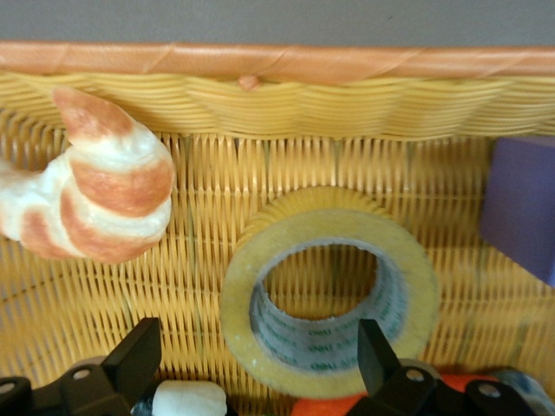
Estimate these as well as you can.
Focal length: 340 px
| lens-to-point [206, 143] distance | 19.7 cm. |
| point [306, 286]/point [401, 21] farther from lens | Point [306, 286]. |
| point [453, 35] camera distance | 18.4 cm. |
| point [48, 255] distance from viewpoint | 17.3 cm. |
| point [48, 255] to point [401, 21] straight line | 22.6 cm. |
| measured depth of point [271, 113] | 16.8 cm. |
